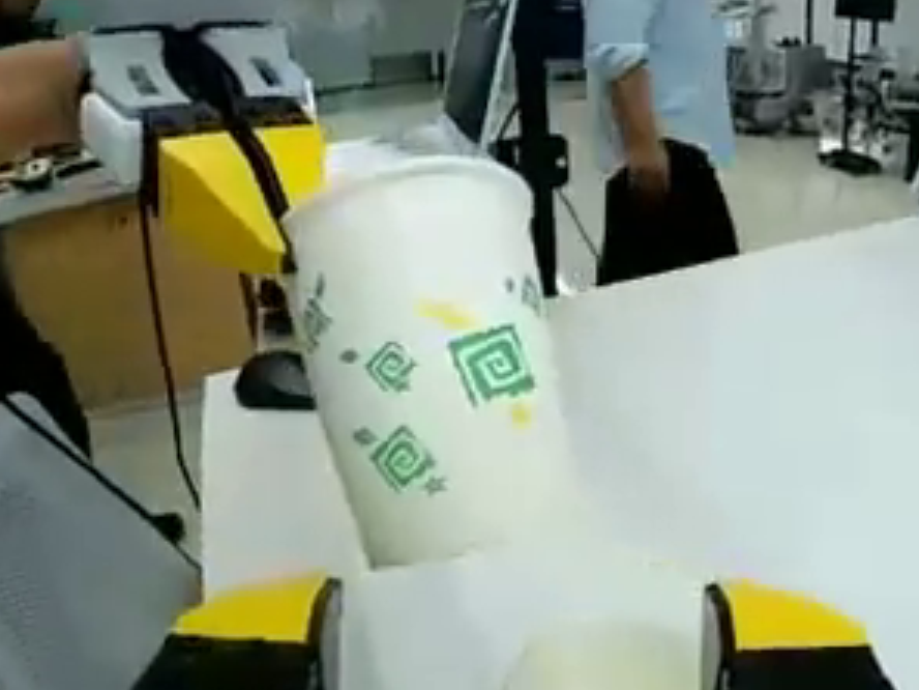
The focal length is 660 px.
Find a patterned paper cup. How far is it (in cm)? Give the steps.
Position in the image: (426, 358)
Edge pixels: (397, 155), (456, 555)
Size in the image = sqrt((456 - 397)^2 + (555 - 155)^2) = 404 px
Actual size: about 8.6 cm
Depth = focal length * actual size / size in the image = 660 * 8.6 / 404 = 14.0 cm
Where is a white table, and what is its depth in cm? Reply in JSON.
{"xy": [917, 405], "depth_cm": 48.4}
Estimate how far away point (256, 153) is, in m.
0.166
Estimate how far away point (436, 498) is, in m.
0.125
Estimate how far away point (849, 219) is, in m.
3.316
